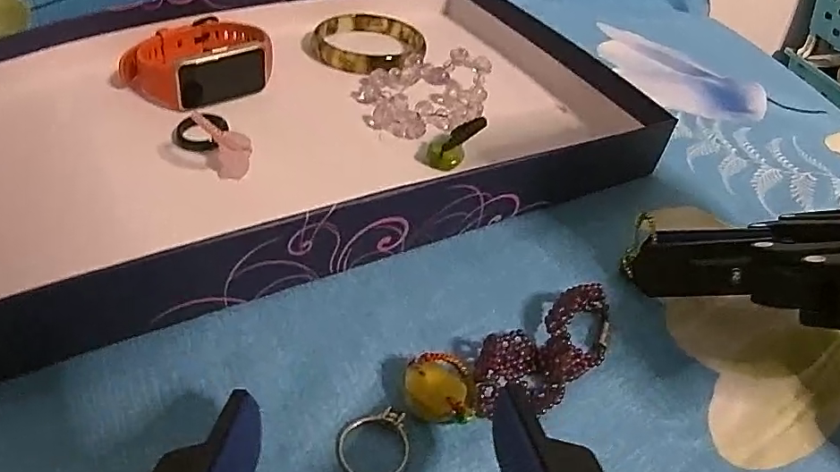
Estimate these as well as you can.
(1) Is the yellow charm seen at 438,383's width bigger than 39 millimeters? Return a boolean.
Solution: false
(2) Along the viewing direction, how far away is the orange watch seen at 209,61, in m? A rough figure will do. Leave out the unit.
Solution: 0.22
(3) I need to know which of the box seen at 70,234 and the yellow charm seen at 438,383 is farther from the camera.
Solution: box
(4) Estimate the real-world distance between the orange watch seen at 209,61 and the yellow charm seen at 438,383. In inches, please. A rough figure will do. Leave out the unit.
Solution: 6
